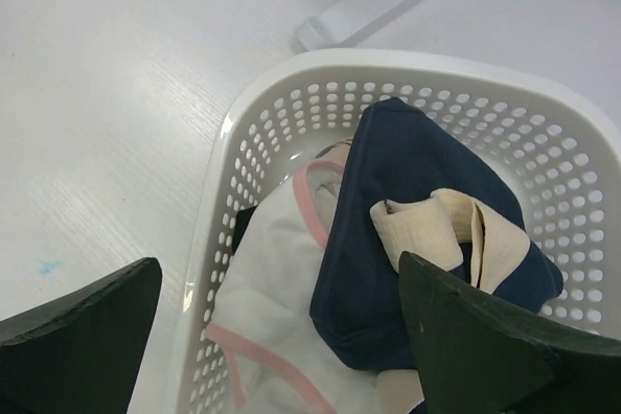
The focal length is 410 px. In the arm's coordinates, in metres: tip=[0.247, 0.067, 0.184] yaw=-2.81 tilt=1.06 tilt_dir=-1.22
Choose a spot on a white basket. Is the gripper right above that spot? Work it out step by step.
White basket: at (552, 145)
Spot straight below the gripper: (286, 272)
Offset right in the image ≈ 0.166 m
Offset up in the image ≈ 0.078 m
Image right, in the arm's axes = (cos(yaw), sin(yaw)) = (cos(-2.81), sin(-2.81)) = (-0.946, -0.326)
Image up, in the arm's axes = (-sin(yaw), cos(yaw)) = (0.326, -0.946)
Move = offset right × image right + offset up × image up = 0.166 × (-0.946, -0.326) + 0.078 × (0.326, -0.946) = (-0.132, -0.128) m
Target = tip + move = (0.247, 0.067) + (-0.132, -0.128) = (0.115, -0.061) m
Length of the move = √((-0.132)² + (-0.128)²) = 0.184 m
Lined up (within 0.02 m)? 0.184 ≥ 0.02, so no
